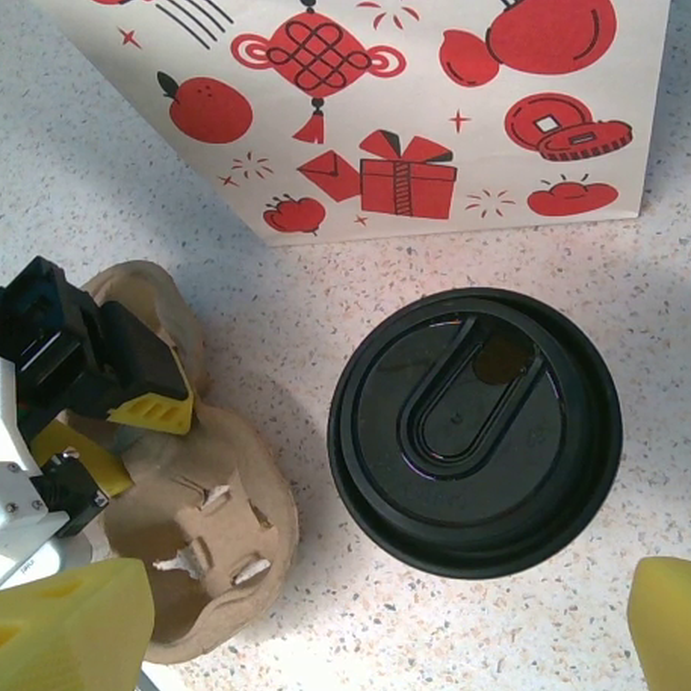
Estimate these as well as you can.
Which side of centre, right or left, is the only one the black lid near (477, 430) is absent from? left
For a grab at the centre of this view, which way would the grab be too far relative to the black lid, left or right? left
